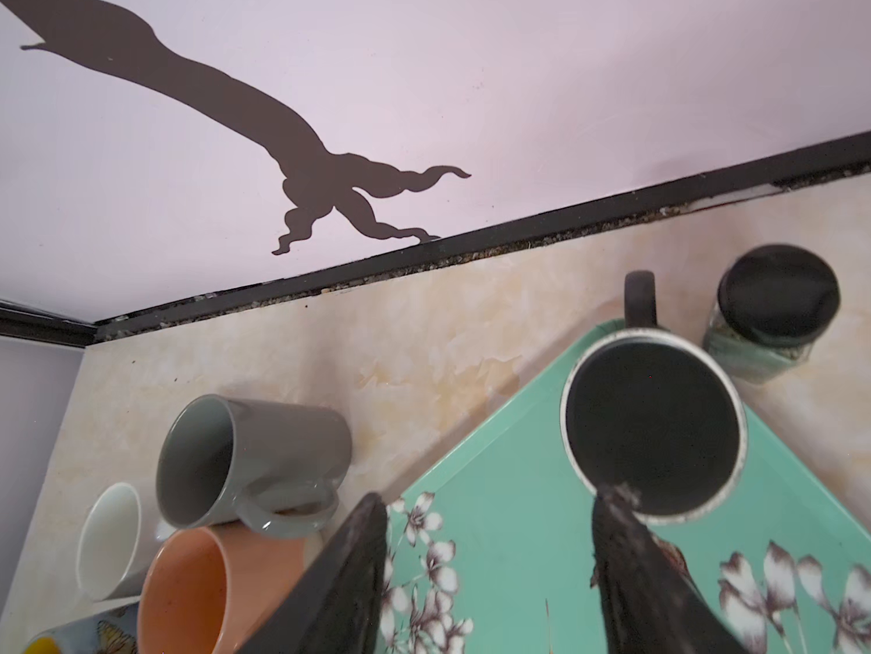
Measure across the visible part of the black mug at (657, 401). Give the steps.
Physical size ≈ 7.8 cm
Edge pixels: (573, 465), (713, 360)
Apparent size = sqrt((713 - 573)^2 + (465 - 360)^2) = 175 px
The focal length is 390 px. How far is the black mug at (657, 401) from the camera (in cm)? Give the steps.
Distance = focal length * physical size / apparent size = 390 * 7.8 / 175 = 17.4 cm
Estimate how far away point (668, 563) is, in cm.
7.0
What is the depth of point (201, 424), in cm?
29.2
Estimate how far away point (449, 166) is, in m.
0.332
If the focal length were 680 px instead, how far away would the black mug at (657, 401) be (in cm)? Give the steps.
Distance = focal length * physical size / apparent size = 680 * 7.8 / 175 = 30.3 cm
